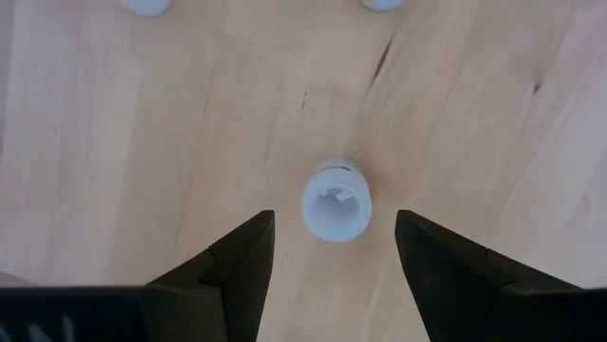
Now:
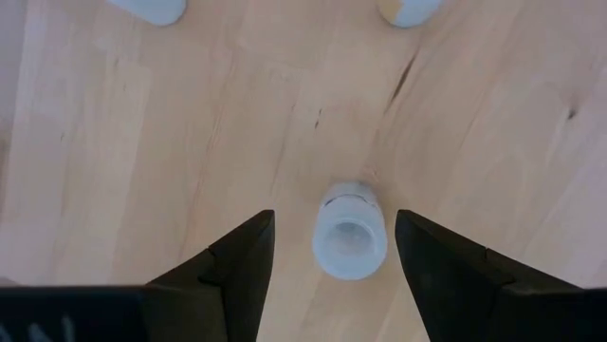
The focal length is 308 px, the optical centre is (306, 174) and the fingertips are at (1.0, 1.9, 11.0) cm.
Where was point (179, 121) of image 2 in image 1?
[171, 108]
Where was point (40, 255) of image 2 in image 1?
[37, 247]
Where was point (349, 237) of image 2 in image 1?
[336, 202]
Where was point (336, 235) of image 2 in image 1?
[324, 201]
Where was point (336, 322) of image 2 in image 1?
[329, 292]
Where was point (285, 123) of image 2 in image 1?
[274, 106]
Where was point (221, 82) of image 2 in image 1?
[210, 68]
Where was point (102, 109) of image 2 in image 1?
[94, 100]
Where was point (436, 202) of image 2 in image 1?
[416, 175]
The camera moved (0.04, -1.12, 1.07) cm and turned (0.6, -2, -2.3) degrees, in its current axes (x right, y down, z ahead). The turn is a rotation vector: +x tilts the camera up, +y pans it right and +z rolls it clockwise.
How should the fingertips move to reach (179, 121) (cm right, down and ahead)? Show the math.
Match in image 1: (171, 108)
Lens distortion: small
With the camera's turn undone = (171, 108) rotated by (-0.6, 2, 2.3) degrees = (187, 107)
Disparity in y = 107 - 121 = -14 px
Pixels from centre = 107 - 174 = -67 px
Depth = (focal length · move down - pixels from centre · move ahead) / disparity = (308 · (-1.12) - (-67) · 1.07) / (-14) = (-344.96 - (-71.69)) / (-14) = -273.27 / (-14) = 19.5 cm
Right of the camera = (x - centre x) · depth / focal length = (179 - 306) · 19.5 / 308 = -8.0 cm
Down from the camera = (y - centre y) · depth / focal length = (121 - 174) · 19.5 / 308 = -3.4 cm
From the fingertips = (right, down, depth) - fingertips = (-8.0, -3.4, 19.5) - (1.0, 1.9, 11.0) = (-9.0, -5.3, 8.5) cm
If I closed now, would that point be between the fingertips? no
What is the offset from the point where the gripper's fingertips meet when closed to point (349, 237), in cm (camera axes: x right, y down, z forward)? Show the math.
Match in image 1: (336, 202)
Lens distortion: small
With the camera's turn undone = (336, 202) rotated by (-0.6, 2, 2.3) degrees = (346, 207)
Disparity in y = 207 - 237 = -30 px
Pixels from centre = 207 - 174 = 33 px
Depth = (focal length · move down - pixels from centre · move ahead) / disparity = (308 · (-1.12) - 33 · 1.07) / (-30) = (-344.96 - 35.31) / (-30) = -380.27 / (-30) = 12.7 cm
Right of the camera = (x - centre x) · depth / focal length = (349 - 306) · 12.7 / 308 = 1.8 cm
Down from the camera = (y - centre y) · depth / focal length = (237 - 174) · 12.7 / 308 = 2.6 cm
From the fingertips = (right, down, depth) - fingertips = (1.8, 2.6, 12.7) - (1.0, 1.9, 11.0) = (0.8, 0.7, 1.7) cm
If I closed now, would that point be between the fingertips? maybe
